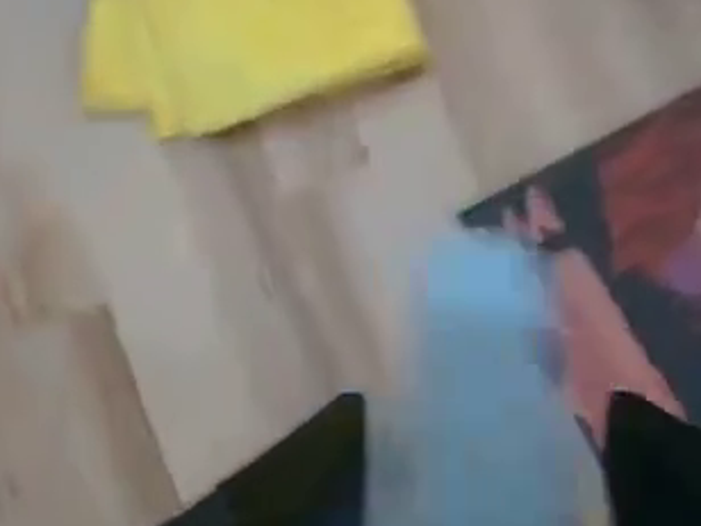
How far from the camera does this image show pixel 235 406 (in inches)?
13.46

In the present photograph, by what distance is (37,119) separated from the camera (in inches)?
14.62

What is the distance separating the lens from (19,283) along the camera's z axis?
0.356 m

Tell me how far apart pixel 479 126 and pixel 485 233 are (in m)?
0.056

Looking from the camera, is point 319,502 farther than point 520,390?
No

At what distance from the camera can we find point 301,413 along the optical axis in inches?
13.39

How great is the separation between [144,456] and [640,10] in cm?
32.8

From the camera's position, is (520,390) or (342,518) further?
(520,390)

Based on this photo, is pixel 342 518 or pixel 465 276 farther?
pixel 465 276

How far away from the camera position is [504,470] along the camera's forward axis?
32.4 centimetres

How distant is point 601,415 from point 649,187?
0.373 feet

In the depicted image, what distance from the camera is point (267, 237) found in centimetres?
35.7

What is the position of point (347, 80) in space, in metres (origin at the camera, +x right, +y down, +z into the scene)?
(0.000, -0.086, 0.357)

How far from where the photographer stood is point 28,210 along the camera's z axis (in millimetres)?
363

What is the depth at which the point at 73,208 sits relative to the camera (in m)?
0.362

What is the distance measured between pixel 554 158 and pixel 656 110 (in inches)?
2.28

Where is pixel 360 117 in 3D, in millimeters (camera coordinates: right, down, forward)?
(6, -71, 367)

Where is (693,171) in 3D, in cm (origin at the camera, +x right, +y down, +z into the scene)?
(16.9, -4.5, 35.1)

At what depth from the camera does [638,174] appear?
352 mm

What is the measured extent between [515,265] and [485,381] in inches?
2.24

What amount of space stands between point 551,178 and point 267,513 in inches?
12.24
